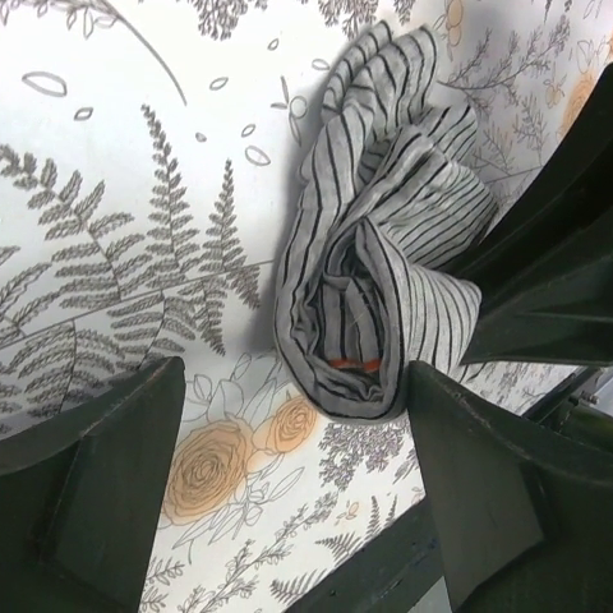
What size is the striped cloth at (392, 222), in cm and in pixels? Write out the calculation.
Actual size ≈ 13.9 cm
Endpoints: (350, 420), (433, 32)
Size in pixels = √((433 - 350)² + (420 - 32)²) = 397 px
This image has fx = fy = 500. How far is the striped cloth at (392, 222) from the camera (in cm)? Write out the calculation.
Distance = focal length × actual size / size in pixels = 500 × 13.9 / 397 = 17.5 cm
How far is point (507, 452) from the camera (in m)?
0.08
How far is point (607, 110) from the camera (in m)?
0.18
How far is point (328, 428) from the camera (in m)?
0.22
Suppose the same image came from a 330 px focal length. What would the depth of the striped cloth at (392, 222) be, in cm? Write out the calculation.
Distance = focal length × actual size / size in pixels = 330 × 13.9 / 397 = 11.6 cm
